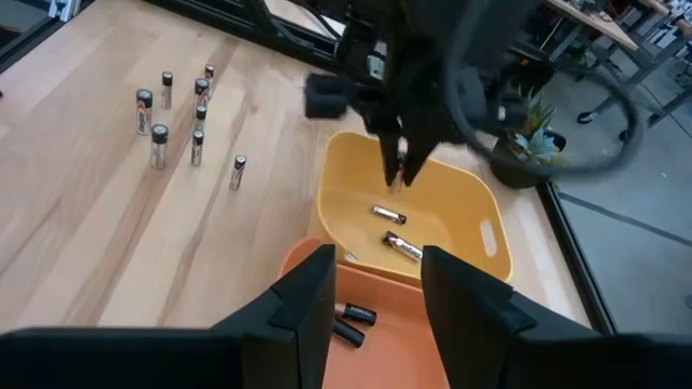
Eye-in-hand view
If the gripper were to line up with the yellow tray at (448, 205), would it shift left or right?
right

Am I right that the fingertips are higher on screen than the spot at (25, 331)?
Yes.

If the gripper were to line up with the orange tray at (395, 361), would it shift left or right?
right

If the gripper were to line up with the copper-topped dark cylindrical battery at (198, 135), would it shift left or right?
left

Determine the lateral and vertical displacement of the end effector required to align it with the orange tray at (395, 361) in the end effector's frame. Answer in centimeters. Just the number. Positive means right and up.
(3.2, -19.2)

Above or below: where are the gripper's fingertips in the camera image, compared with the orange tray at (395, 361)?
Above.

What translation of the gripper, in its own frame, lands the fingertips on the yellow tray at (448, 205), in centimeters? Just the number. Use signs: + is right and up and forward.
(11.0, -10.3, 29.8)

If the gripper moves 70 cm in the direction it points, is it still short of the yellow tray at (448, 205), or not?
No.

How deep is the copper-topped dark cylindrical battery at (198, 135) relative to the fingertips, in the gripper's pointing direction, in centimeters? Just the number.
23.7

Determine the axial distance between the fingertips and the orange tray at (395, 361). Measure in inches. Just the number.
5.7

